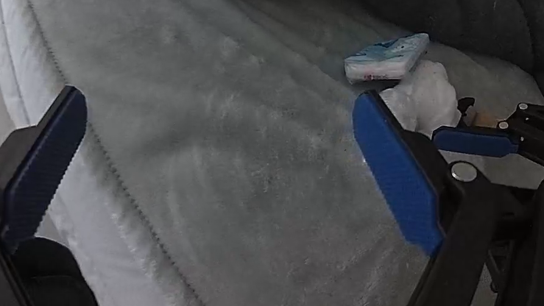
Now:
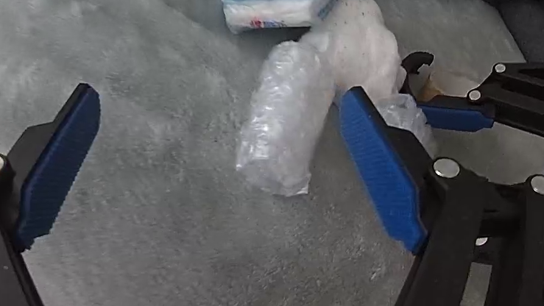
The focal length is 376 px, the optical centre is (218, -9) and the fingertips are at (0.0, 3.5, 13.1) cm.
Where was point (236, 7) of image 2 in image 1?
[355, 65]
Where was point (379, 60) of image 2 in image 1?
[443, 103]
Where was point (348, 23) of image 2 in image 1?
[425, 78]
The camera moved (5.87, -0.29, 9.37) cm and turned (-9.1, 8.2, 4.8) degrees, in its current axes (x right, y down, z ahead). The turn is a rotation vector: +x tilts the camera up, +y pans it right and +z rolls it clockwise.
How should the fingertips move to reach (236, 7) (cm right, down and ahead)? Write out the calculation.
Match in image 1: (355, 65)
Lens distortion: too large to triangulate
Depth by eye ≈ 19.3 cm
Right of the camera = (x − centre x) × depth ÷ focal length = (236 − 218) × 19.3 ÷ 376 = 0.9 cm
Down from the camera = (y − centre y) × depth ÷ focal length = (7 − (-9)) × 19.3 ÷ 376 = 0.8 cm
Offset = (right, down, depth) − fingertips = (0.9, 0.8, 19.3) − (0.0, 3.5, 13.1) = (0.9, -2.7, 6.2) cm
Would the fingertips close on that exact spot? no
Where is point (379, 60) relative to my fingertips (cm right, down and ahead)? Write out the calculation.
Match in image 1: (443, 103)
Lens distortion: too large to triangulate
Depth by eye ≈ 17.5 cm
Right of the camera ≈ 8.1 cm
Down from the camera ≈ 3.5 cm
Offset = (right, down, depth) − fingertips = (8.1, 3.5, 17.5) − (0.0, 3.5, 13.1) = (8.1, 0.0, 4.4) cm
Would the fingertips close on that exact spot? no
